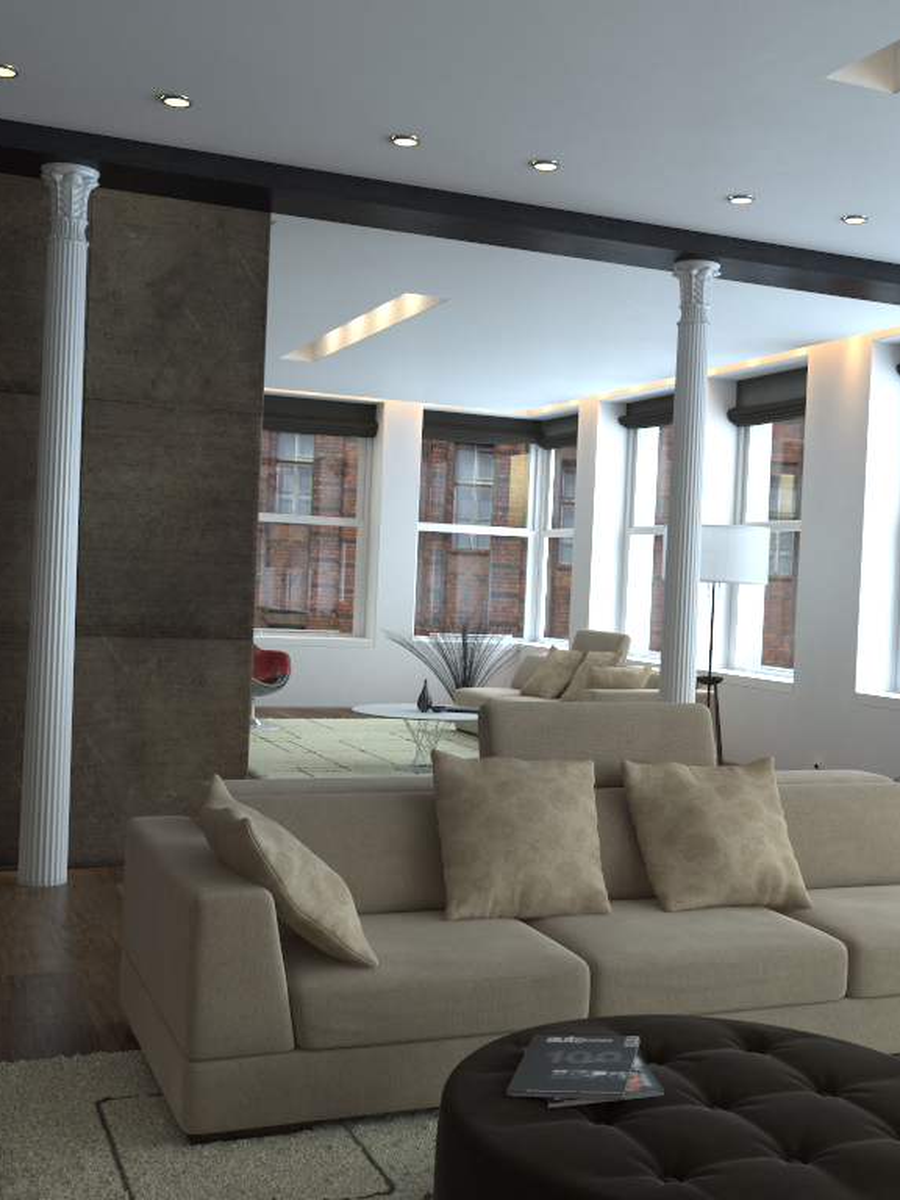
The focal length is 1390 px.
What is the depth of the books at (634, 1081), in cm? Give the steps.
Edges: (515, 1078), (651, 1069)
Physical size ≈ 26.4 cm
Size in the image = sqrt((651 - 515)^2 + (1078 - 1069)^2) = 136 px
Distance from the camera = focal length * physical size / size in the image = 1390 * 26.4 / 136 = 269.8 cm
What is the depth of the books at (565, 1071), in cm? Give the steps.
Edges: (517, 1067), (632, 1068)
Physical size ≈ 22.2 cm
Size in the image = sqrt((632 - 517)^2 + (1068 - 1067)^2) = 115 px
Distance from the camera = focal length * physical size / size in the image = 1390 * 22.2 / 115 = 268.3 cm
